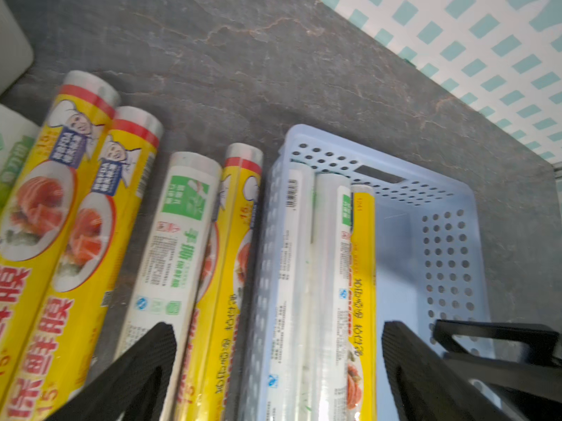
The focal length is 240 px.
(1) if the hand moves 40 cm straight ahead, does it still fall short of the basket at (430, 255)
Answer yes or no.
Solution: no
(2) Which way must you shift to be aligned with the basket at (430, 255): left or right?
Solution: right
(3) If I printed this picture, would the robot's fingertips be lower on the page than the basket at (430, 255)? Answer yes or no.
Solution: yes
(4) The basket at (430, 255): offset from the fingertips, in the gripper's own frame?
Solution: right by 20.9 cm / down by 11.2 cm / forward by 19.2 cm
